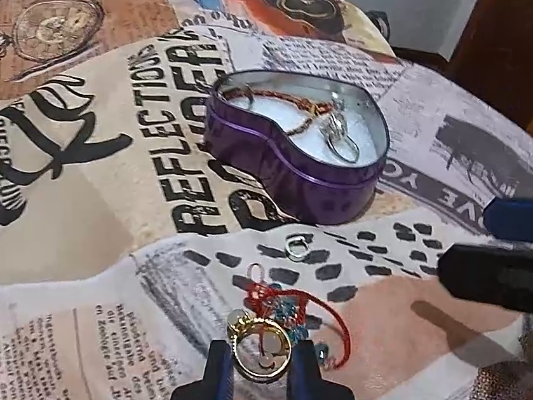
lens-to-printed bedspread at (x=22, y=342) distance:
12.0 cm
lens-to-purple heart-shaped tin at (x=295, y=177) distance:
17.2 cm
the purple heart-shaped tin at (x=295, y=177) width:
9.4 cm
